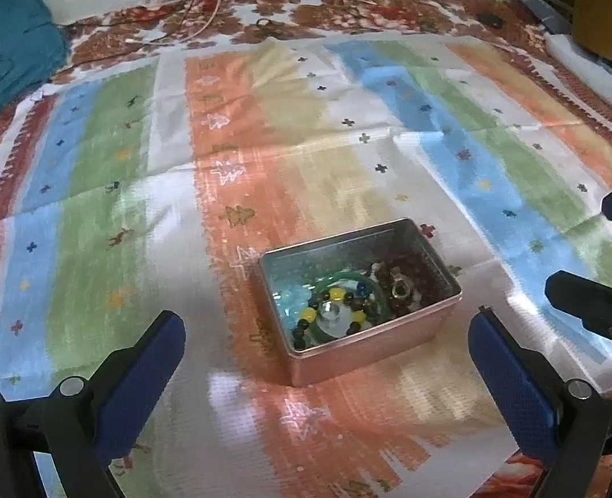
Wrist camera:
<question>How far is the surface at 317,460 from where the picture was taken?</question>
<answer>Roughly 0.208 m</answer>
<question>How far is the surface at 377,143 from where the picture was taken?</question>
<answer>Roughly 0.458 m</answer>
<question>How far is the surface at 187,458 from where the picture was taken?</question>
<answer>Roughly 0.209 m</answer>
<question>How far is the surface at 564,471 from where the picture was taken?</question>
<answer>Roughly 0.043 m</answer>
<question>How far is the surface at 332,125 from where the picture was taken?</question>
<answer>Roughly 0.482 m</answer>
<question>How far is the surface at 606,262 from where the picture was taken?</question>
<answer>Roughly 0.340 m</answer>
